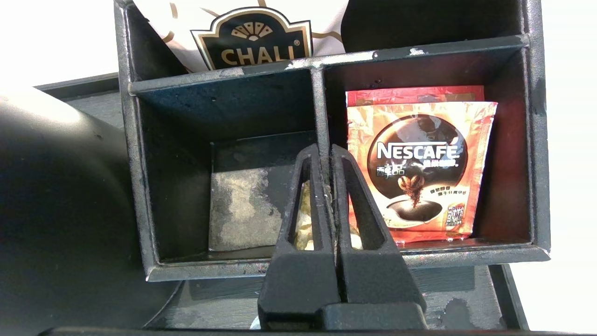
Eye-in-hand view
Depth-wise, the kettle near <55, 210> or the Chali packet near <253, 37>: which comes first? the kettle
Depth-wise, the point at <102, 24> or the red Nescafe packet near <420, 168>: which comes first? the red Nescafe packet near <420, 168>
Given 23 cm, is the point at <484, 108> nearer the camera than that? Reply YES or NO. YES
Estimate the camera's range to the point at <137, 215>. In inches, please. 5.2 in
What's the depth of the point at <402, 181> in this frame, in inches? 5.6 in
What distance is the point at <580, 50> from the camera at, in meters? 0.209 m
